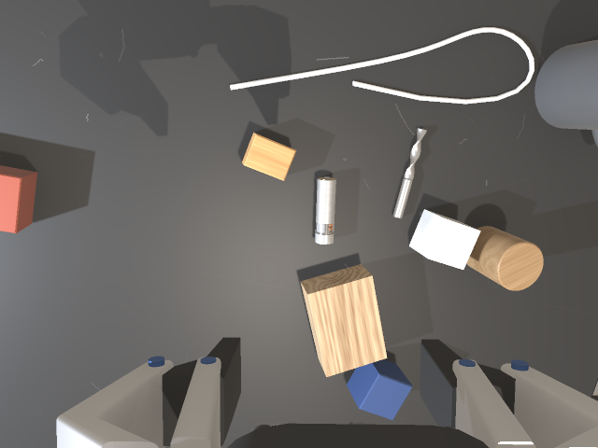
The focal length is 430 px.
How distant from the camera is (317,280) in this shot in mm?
345

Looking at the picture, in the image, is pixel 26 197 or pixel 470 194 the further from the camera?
pixel 470 194

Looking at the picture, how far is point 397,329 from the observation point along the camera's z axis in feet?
1.249

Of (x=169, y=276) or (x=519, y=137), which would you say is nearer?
(x=169, y=276)

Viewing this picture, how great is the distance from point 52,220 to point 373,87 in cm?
24.8

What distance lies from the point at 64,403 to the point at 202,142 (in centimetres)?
23.0

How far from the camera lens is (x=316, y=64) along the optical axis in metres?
0.311

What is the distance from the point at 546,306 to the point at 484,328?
0.065 meters

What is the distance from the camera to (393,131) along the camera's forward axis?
0.335 meters

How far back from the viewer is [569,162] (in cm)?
37.3

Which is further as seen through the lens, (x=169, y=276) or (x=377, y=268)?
(x=377, y=268)

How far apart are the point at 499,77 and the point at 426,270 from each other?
16.5cm

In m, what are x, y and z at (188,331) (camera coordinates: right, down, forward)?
(-0.088, 0.085, 0.343)

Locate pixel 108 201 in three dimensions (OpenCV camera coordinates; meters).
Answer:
(-0.134, -0.016, 0.306)

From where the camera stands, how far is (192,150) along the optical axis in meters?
0.309

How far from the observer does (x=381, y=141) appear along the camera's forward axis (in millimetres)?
335

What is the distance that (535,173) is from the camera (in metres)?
0.369
